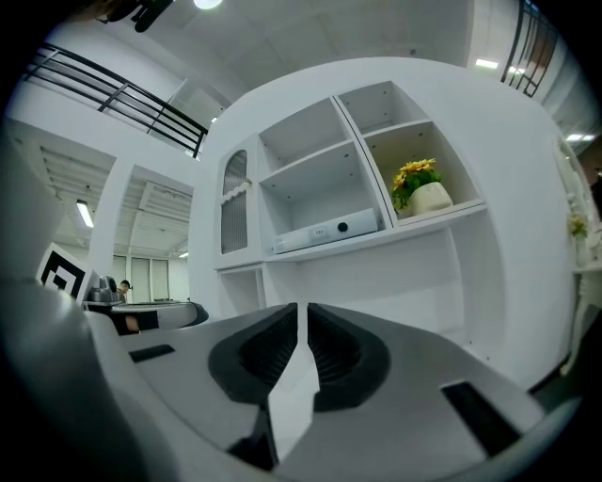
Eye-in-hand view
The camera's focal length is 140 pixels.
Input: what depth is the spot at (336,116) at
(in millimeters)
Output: 584 millimeters.
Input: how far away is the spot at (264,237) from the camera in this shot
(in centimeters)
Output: 51.2 centimeters.
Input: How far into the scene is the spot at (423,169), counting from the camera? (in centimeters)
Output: 30.4 centimeters.
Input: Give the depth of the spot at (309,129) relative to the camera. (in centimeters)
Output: 65.7 centimeters.
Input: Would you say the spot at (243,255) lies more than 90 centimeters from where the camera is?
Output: No.
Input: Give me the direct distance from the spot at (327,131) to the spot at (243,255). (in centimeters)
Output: 76.3 centimeters.
